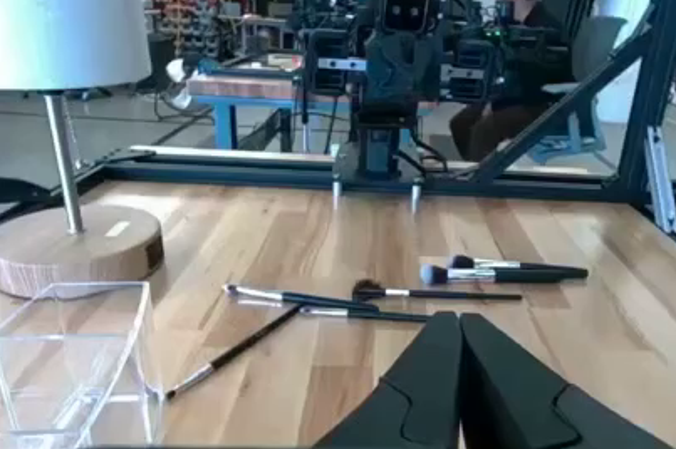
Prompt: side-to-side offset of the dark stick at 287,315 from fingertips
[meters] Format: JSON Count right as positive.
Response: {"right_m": -0.118}

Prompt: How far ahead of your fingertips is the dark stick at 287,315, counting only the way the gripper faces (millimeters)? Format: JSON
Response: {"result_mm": 305}

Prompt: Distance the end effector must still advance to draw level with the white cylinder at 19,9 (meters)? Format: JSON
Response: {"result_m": 0.298}

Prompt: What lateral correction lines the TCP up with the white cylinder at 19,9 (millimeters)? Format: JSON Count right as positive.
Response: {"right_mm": -279}

